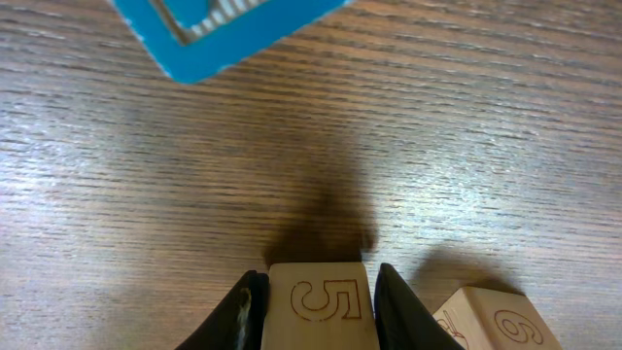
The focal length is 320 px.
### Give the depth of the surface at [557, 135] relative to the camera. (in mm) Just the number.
79

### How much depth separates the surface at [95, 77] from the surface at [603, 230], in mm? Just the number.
35

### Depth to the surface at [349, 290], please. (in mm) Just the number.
91

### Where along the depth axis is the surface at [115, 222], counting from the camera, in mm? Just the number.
87

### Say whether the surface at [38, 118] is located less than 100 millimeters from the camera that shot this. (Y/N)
Y

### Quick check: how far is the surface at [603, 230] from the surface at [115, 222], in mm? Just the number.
149

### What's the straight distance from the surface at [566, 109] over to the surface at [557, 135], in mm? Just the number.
7

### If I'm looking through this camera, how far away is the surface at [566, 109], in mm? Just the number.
75

